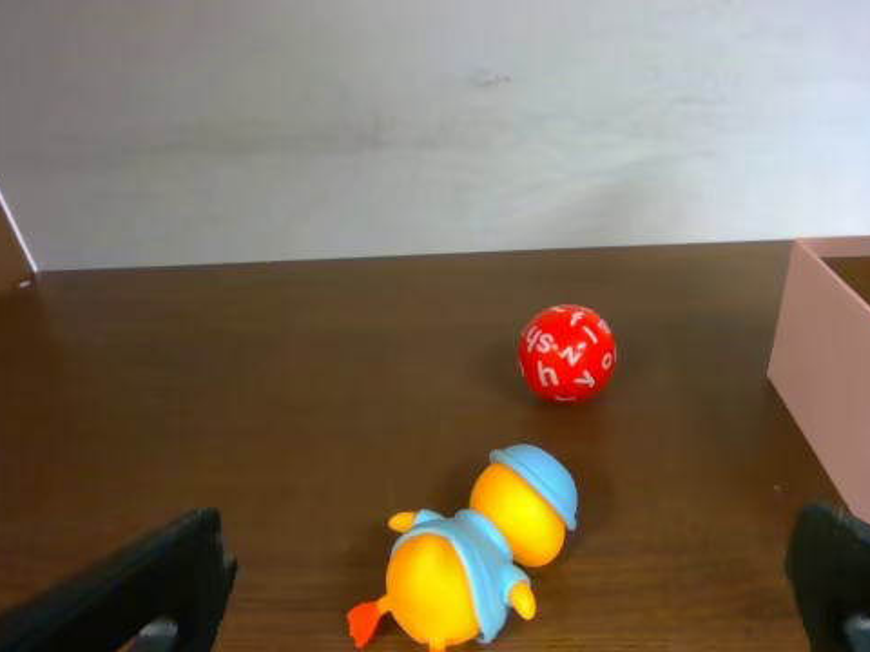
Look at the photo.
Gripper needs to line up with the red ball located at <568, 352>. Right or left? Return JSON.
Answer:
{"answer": "right"}
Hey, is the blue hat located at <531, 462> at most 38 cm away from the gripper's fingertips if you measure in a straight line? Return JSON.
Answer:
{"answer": true}
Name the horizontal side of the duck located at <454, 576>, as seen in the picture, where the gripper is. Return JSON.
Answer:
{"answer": "right"}
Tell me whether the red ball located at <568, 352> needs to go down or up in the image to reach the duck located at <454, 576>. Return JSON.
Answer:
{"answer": "down"}
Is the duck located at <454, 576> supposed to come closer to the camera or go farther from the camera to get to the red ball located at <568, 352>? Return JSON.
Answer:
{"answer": "farther"}
